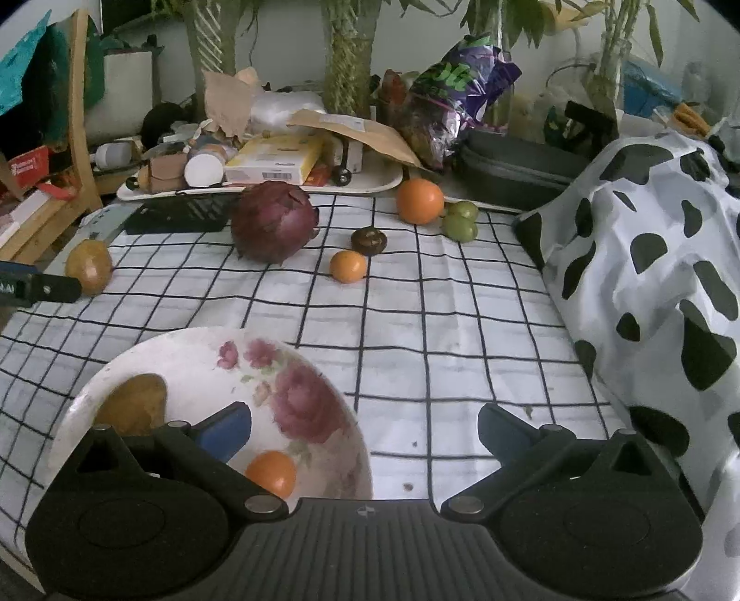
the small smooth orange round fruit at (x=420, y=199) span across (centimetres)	5.1
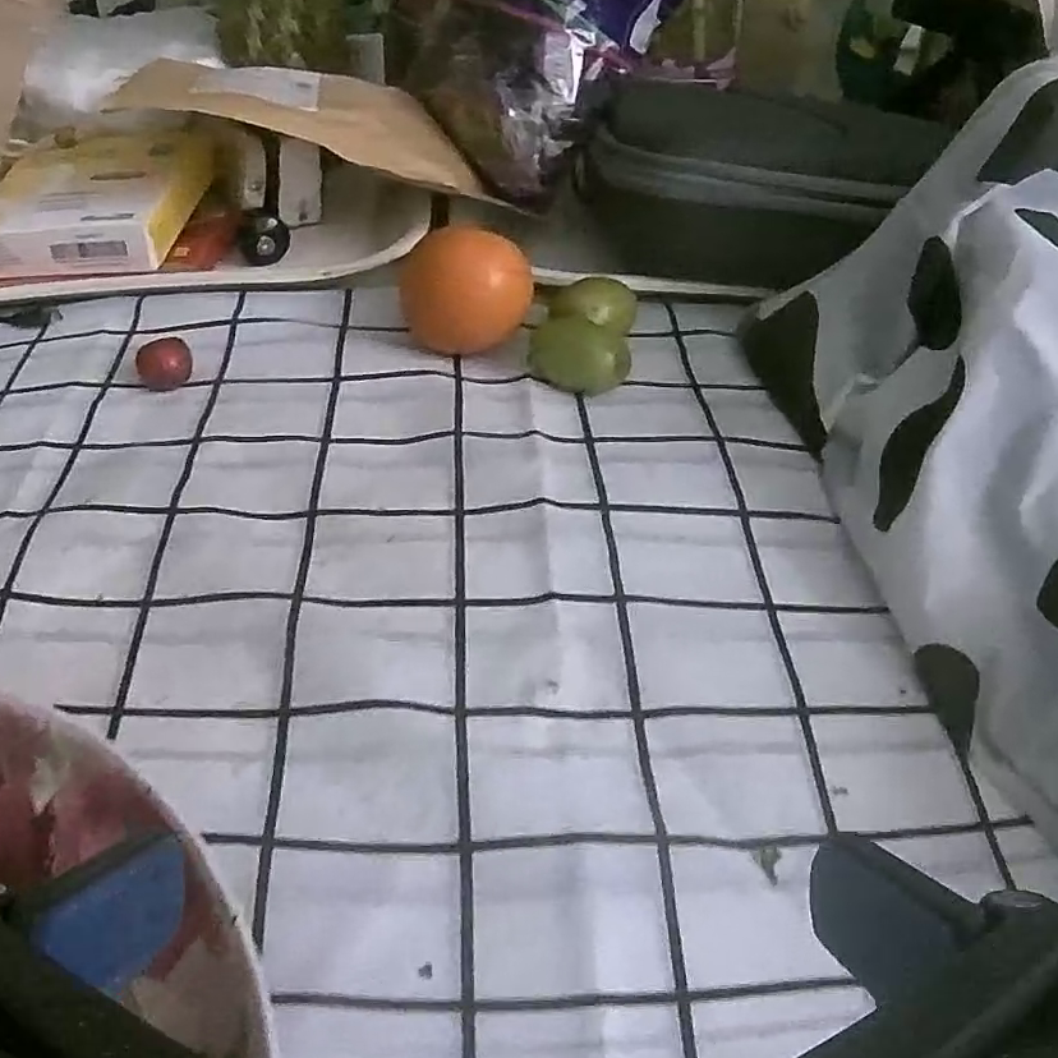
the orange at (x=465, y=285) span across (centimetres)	5.1
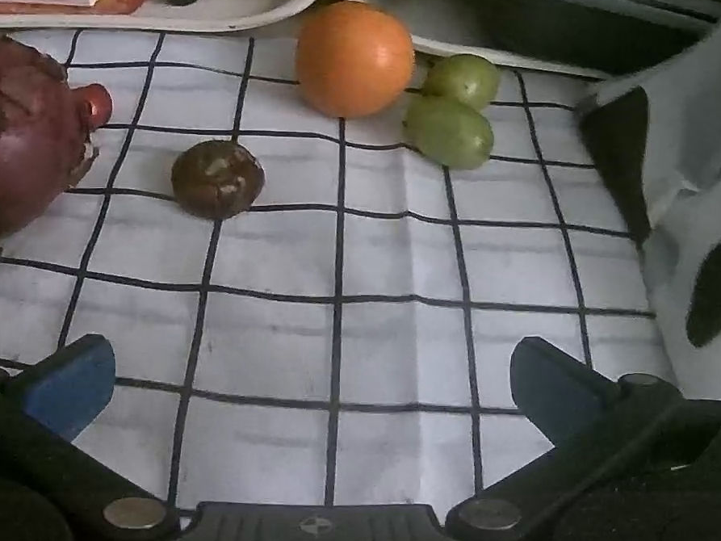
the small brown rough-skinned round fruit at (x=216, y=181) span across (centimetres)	3.5
